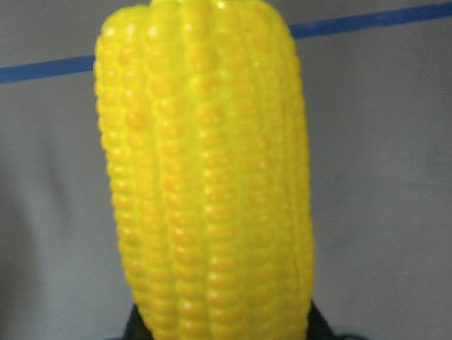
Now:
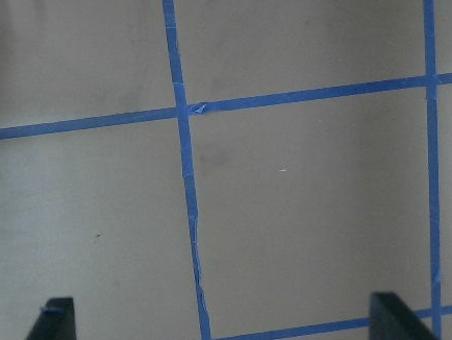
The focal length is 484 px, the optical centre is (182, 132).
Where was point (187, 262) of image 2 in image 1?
out of view
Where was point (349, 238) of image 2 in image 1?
out of view
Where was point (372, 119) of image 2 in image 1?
out of view
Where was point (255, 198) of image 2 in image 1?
out of view
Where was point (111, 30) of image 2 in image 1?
hidden
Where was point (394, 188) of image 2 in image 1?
out of view
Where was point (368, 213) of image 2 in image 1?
out of view
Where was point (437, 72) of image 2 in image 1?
out of view
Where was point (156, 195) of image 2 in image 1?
out of view
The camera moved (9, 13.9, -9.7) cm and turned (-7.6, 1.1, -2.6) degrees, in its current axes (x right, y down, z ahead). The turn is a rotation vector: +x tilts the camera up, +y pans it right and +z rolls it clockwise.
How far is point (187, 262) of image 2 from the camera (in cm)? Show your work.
Match in image 1: out of view, so can't triangulate
Depth by eye ~ 47.1 cm
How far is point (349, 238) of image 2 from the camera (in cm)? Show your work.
Match in image 1: out of view, so can't triangulate
Depth by eye ~ 47.5 cm
